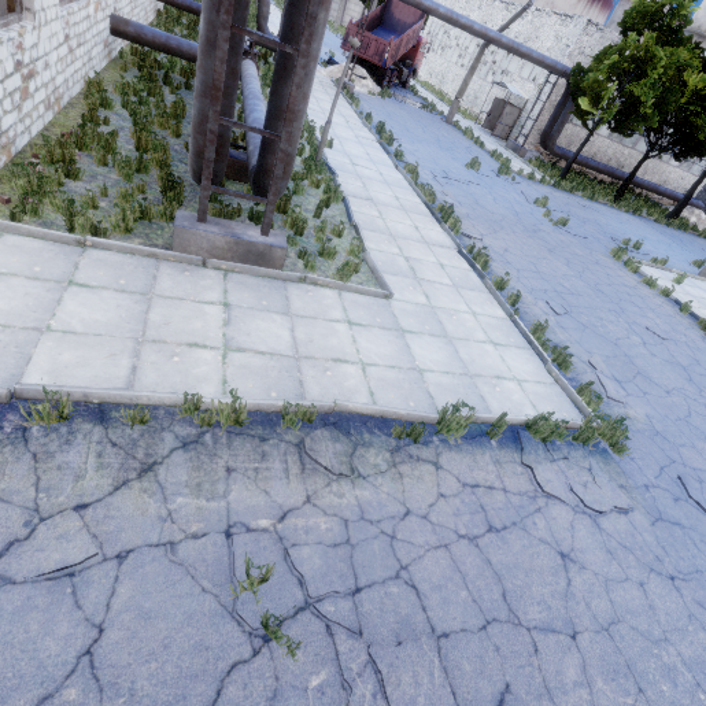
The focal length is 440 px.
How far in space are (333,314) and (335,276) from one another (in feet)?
3.19

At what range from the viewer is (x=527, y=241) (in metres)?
14.5

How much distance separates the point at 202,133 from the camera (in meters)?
6.61

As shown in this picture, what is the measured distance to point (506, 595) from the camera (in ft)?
14.7

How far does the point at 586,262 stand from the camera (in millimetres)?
14964

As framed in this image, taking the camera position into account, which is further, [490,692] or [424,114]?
[424,114]

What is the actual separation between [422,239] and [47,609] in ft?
34.1

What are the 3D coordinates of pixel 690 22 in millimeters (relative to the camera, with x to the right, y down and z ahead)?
(16223, -15856, 20595)

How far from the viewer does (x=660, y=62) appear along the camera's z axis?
69.0 ft

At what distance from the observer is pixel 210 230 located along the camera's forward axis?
703cm

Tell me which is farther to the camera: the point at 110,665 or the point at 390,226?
the point at 390,226

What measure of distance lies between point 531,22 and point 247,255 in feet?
116

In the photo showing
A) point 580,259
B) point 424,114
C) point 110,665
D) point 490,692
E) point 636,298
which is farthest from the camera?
point 424,114

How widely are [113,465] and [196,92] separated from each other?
205 inches

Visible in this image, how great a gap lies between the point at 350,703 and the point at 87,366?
420cm

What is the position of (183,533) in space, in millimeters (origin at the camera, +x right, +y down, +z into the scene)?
(-1516, 1624, 3981)

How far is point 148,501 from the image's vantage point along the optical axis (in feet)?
13.5

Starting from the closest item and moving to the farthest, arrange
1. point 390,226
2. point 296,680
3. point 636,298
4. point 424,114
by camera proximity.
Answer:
point 296,680 → point 390,226 → point 636,298 → point 424,114

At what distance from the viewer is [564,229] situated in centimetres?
1756

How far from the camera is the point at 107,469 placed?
422 cm

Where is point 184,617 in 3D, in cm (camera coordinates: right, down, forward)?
(-132, 209, 350)

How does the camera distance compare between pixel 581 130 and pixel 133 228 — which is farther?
pixel 581 130

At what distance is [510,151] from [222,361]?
29.3 meters
